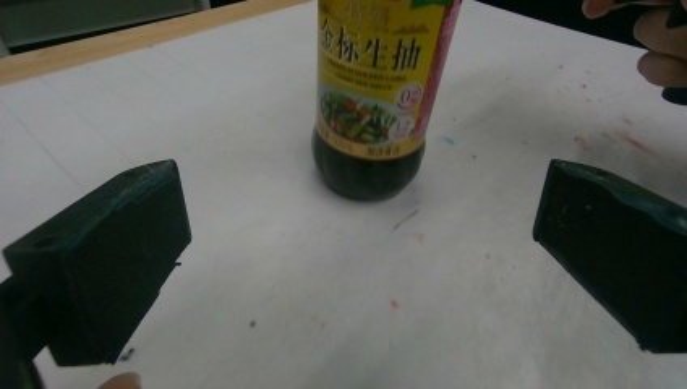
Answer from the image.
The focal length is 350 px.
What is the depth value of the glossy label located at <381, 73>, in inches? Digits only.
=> 5.8
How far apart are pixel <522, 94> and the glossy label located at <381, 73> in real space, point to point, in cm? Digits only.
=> 22.2
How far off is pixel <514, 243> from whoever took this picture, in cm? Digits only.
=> 19.0
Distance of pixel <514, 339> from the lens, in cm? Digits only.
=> 15.2
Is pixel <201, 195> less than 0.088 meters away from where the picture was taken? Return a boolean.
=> False
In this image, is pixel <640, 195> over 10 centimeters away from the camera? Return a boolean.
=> False
